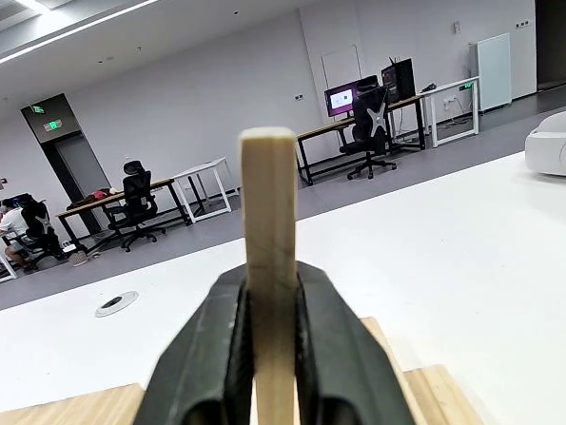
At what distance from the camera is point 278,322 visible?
0.074 m

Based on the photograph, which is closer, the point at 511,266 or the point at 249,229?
the point at 249,229

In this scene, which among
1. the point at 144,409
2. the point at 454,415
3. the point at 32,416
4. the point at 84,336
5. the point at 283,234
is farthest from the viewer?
the point at 84,336

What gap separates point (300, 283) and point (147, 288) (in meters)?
0.400

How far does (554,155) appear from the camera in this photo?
350 millimetres

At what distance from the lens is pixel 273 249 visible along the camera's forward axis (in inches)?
2.80

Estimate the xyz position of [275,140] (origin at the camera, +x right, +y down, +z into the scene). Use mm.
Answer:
(-2, -17, 70)

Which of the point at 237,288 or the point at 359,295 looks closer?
the point at 237,288

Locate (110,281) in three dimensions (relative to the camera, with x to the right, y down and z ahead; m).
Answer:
(-0.291, 0.118, 0.478)

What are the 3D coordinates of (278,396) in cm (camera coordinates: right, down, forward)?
(-0.1, 5.4, 8.0)

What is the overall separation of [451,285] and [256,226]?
0.220 metres

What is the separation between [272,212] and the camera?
71 millimetres

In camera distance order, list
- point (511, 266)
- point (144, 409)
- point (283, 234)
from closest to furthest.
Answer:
point (144, 409) → point (283, 234) → point (511, 266)

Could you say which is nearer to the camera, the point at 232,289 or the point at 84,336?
the point at 232,289

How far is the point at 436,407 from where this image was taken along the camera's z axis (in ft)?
0.404

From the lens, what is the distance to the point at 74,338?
1.102ft

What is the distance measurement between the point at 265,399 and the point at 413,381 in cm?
9.8

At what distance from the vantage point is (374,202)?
455 mm

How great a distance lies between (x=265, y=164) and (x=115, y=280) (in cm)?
50.9

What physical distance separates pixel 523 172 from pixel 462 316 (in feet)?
1.020

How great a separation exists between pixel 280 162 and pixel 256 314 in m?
0.039

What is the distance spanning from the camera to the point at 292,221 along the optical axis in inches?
2.81

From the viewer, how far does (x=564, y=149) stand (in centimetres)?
33.9
